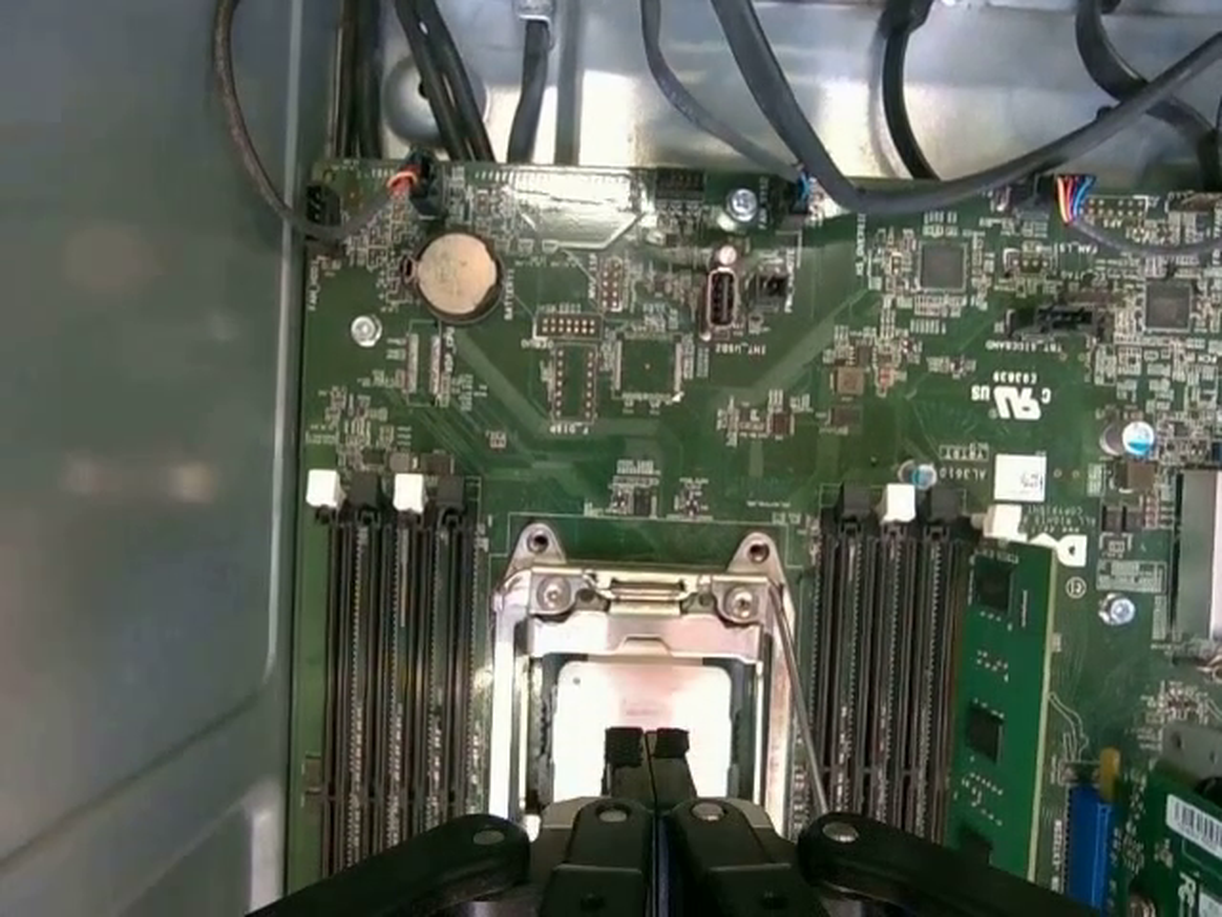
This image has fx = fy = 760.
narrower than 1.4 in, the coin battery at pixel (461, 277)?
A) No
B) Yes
B
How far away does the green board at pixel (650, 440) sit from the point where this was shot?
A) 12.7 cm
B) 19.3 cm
B
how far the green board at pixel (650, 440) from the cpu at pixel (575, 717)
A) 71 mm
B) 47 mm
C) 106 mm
A
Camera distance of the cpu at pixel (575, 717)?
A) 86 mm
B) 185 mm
B
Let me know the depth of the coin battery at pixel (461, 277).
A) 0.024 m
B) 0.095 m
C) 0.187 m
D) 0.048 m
C
